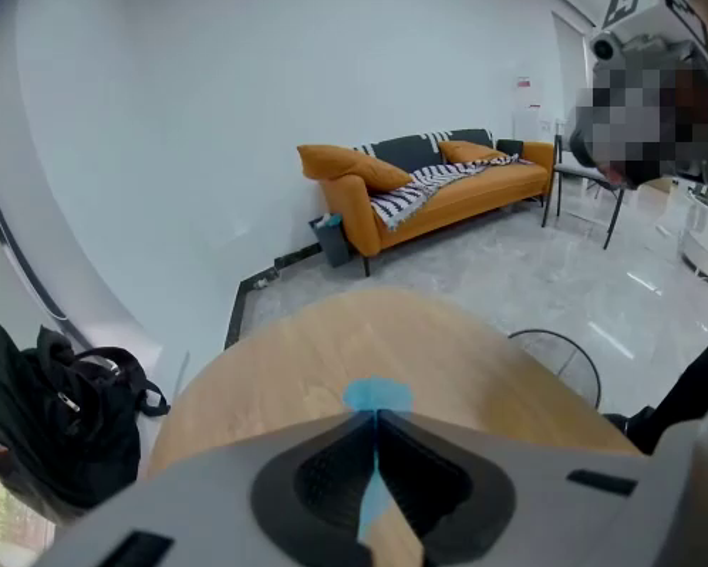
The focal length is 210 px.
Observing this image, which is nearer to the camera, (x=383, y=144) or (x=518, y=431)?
(x=518, y=431)

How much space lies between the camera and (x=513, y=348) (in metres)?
0.18

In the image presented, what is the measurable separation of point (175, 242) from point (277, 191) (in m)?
0.75

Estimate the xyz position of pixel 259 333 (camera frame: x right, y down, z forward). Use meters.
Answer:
(-0.156, 0.079, 0.334)

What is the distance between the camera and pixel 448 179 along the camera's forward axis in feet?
3.68

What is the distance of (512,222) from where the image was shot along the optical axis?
1311mm

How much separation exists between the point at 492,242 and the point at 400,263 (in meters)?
0.60

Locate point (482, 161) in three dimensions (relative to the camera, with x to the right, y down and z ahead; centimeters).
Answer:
(84.8, -85.7, 123.8)

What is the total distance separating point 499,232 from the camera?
1.24m

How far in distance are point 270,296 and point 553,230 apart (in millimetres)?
1941

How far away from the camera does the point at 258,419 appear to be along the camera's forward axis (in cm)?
20.3

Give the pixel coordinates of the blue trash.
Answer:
(380, 398)

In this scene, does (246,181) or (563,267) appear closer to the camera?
(563,267)

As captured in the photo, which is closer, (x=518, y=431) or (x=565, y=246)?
(x=518, y=431)

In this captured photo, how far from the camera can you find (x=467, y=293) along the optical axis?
88.6cm

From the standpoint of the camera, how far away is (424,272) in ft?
3.62

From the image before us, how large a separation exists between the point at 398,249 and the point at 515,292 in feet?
2.46

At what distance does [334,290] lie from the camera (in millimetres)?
1196
